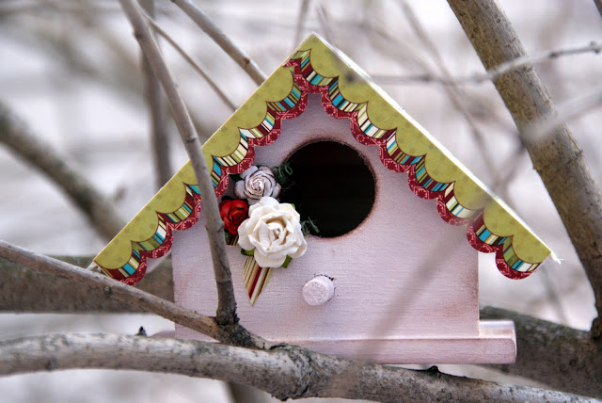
The green scalloped roof trim at column 377, row 114 appears at a camera distance of 38cm.
The spot at pixel column 148, row 225 sits 40cm from the camera.
The distance between the camera and the birdhouse roof at column 365, row 129 comes out to 39cm.
